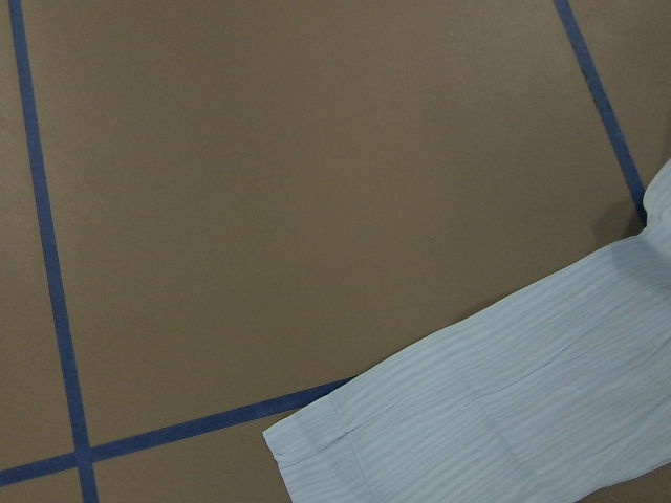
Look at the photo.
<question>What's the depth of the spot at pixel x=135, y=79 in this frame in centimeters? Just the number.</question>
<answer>36.1</answer>
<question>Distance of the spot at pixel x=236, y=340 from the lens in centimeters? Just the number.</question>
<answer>32.4</answer>
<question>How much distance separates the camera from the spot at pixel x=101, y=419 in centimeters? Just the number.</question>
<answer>31.9</answer>
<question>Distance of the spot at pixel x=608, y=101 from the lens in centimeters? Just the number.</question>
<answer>34.0</answer>
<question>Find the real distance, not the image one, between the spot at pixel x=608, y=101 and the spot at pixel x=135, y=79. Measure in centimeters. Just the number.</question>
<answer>34.0</answer>
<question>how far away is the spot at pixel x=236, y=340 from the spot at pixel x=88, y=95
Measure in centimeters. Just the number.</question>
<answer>21.3</answer>
